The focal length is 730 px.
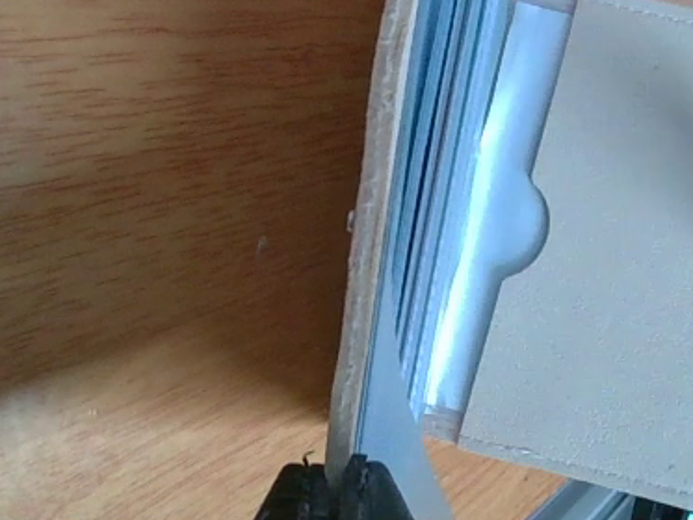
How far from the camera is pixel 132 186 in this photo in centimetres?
10.5

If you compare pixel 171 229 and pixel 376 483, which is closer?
pixel 376 483

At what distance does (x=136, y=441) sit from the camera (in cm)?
12.0

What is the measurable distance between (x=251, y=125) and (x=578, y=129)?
54 millimetres

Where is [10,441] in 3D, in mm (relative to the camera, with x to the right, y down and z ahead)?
(-48, 26, 102)

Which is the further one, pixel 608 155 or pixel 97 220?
pixel 608 155

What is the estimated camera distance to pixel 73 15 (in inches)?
3.58

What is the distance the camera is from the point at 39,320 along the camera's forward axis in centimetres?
10.0

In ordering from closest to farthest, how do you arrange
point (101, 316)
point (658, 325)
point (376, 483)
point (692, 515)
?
point (376, 483)
point (101, 316)
point (658, 325)
point (692, 515)

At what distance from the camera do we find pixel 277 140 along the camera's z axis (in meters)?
0.124

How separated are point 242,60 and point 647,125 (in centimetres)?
6.7

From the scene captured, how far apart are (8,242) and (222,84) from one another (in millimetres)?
40

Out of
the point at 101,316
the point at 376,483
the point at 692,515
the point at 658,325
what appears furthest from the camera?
the point at 692,515

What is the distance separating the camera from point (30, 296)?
0.098 metres

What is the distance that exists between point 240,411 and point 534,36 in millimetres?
84

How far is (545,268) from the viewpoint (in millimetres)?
132

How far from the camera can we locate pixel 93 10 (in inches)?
3.65

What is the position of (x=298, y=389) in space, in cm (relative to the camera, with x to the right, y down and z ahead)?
(-1.0, 2.6, 14.8)

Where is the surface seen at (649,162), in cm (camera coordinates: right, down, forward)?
(5.1, -1.6, 12.2)

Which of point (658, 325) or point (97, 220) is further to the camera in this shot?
point (658, 325)

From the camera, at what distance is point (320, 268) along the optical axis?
0.467 ft

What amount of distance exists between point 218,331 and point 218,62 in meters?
0.046

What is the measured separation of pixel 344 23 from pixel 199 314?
0.057 meters
